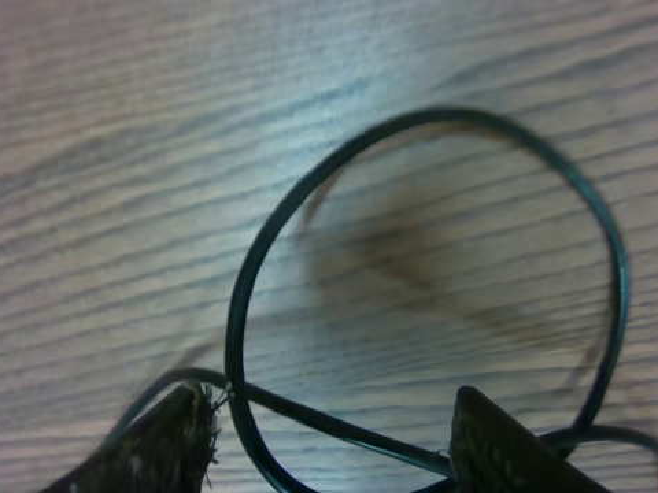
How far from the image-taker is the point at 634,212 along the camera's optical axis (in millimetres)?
165

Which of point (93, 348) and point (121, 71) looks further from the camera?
point (93, 348)

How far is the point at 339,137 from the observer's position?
0.170 m

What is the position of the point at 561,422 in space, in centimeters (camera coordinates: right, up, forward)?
(9.7, -7.3, 18.3)

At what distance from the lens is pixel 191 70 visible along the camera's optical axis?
0.558 feet

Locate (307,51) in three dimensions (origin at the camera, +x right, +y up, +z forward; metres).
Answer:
(-0.008, 0.073, 0.165)

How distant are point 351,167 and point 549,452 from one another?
0.125m

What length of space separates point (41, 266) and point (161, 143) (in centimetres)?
7.5

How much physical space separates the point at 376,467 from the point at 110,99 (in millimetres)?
188

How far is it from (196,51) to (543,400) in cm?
19.6

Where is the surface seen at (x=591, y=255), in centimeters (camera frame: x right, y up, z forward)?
(10.2, -0.3, 17.0)

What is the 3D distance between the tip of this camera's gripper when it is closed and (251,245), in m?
0.098

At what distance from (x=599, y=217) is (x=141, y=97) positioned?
18.3 cm

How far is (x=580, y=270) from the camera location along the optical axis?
6.73 inches

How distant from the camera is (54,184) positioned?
183mm

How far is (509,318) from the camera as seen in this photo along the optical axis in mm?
177

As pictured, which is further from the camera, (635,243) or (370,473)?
(370,473)

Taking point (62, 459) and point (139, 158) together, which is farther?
point (62, 459)

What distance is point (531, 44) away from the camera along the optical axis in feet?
0.519

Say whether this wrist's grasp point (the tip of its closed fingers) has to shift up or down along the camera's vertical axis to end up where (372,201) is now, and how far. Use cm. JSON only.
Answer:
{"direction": "up", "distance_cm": 5.2}

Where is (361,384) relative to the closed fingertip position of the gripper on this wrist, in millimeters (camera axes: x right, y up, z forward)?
(12, -24, 92)

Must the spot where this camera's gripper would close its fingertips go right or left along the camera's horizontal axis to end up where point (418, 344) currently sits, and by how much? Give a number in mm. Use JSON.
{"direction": "right", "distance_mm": 35}

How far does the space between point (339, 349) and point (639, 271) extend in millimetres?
122

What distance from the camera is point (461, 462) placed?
87mm

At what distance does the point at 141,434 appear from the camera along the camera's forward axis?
2.75 inches
